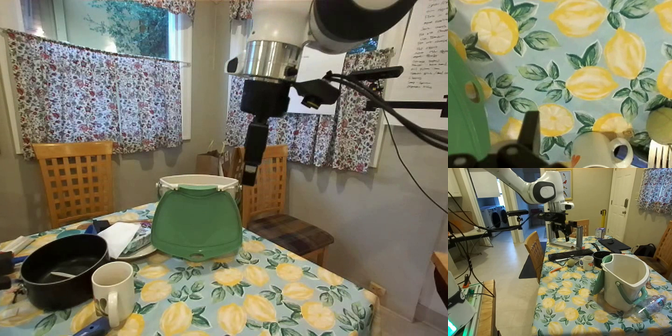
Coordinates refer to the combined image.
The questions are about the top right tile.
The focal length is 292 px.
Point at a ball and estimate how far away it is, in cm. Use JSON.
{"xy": [666, 125], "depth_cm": 48.6}
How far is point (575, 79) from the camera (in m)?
0.515
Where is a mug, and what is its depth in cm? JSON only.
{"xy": [593, 153], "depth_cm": 50.5}
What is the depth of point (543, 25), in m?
0.473
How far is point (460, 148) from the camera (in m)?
0.489
